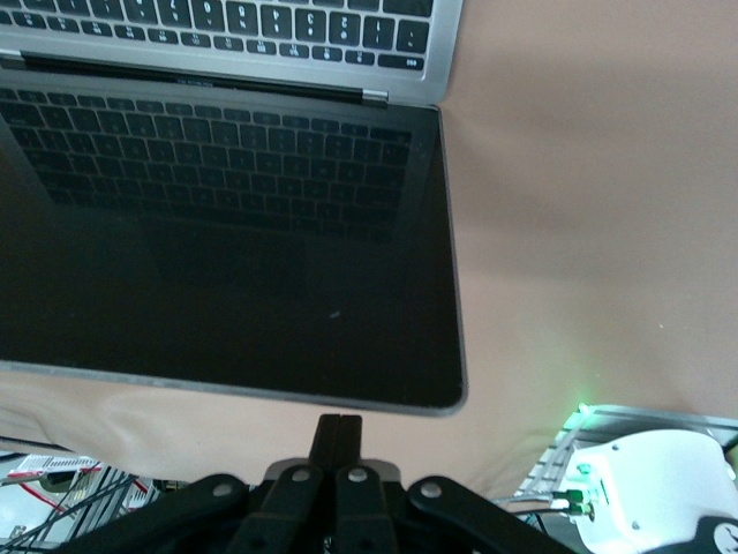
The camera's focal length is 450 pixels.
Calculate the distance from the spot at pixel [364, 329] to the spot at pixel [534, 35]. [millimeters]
About 209 mm.
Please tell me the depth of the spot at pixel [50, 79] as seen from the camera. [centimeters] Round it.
About 26 cm.
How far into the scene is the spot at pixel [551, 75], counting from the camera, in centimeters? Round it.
About 26 cm.
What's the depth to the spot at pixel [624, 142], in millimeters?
About 287 mm.
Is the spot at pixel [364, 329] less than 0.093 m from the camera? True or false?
False.
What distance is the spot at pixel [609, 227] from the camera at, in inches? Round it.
About 13 in.
